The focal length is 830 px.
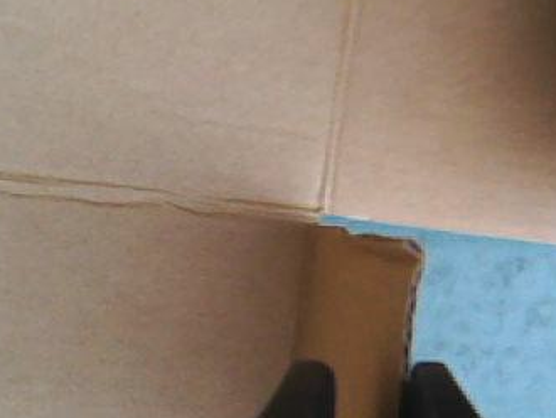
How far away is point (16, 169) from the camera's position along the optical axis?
0.597 ft

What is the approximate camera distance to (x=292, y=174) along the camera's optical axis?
0.196m

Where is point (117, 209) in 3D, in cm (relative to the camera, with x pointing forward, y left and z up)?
(18.7, 3.5, 0.0)

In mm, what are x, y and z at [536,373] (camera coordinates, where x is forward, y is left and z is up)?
(218, -69, -44)

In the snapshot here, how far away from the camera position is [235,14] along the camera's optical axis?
0.624ft

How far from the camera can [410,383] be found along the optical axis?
4.33 inches

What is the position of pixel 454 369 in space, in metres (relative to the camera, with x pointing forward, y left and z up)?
(0.212, -0.045, -0.042)

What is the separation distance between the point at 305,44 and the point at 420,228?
0.176 ft

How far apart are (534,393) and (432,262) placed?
0.157 ft

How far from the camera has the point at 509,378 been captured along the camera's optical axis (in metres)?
0.216

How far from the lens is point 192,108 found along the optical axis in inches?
7.46

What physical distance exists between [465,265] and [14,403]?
111 millimetres

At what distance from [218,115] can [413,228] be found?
0.185ft

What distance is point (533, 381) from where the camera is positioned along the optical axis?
0.716 ft

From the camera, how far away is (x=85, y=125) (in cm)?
18.5

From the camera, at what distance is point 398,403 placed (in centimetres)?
11.6
